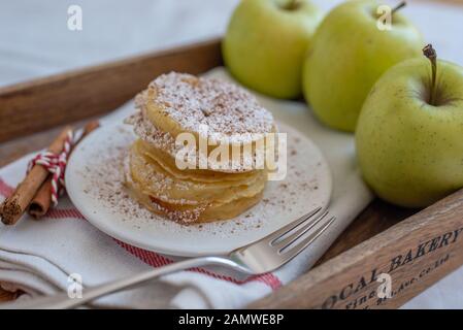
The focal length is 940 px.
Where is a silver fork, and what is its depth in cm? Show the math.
Pixel: (235, 260)
Opposite edges: (0, 306), (331, 223)
Span in pixels = √((331 − 0)² + (306 − 223)²) = 341 px
True span ≈ 18.8 cm
Depth = focal length × true span / span in pixels = 940 × 18.8 / 341 = 51.8 cm
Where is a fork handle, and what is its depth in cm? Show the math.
Pixel: (120, 284)
Opposite edges: (0, 306), (233, 261)
Span in pixels = √((233 − 0)² + (306 − 261)²) = 237 px
True span ≈ 11.8 cm
Depth = focal length × true span / span in pixels = 940 × 11.8 / 237 = 46.8 cm
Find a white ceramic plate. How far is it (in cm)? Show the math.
Pixel: (177, 237)
Opposite edges: (68, 192), (328, 202)
Span in pixels = √((328 − 68)² + (202 − 192)²) = 260 px
True span ≈ 15.4 cm
Depth = focal length × true span / span in pixels = 940 × 15.4 / 260 = 55.7 cm
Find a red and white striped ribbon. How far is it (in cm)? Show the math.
Pixel: (56, 165)
Opposite edges: (54, 205), (69, 131)
Span in pixels = √((69 − 54)² + (205 − 131)²) = 76 px
True span ≈ 4.7 cm
Depth = focal length × true span / span in pixels = 940 × 4.7 / 76 = 58.1 cm
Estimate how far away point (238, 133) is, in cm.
53.8
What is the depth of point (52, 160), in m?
0.580
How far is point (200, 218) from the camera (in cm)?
54.1
